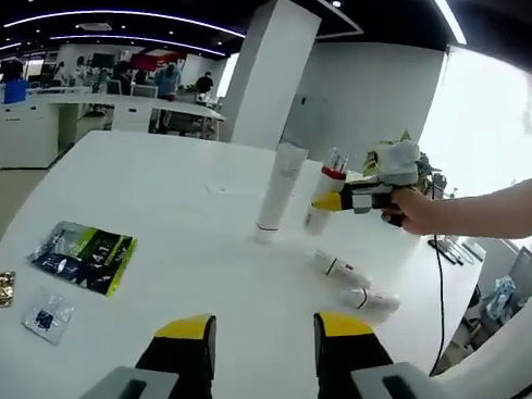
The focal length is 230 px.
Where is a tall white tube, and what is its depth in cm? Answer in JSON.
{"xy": [280, 188], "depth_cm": 38.5}
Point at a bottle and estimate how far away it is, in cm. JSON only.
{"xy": [325, 181], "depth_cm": 37.0}
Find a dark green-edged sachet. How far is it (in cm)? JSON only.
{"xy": [83, 258], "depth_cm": 24.7}
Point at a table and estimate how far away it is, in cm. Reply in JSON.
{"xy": [175, 251], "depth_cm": 33.7}
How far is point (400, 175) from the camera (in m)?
0.312
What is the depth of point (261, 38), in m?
2.202
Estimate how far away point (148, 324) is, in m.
0.213
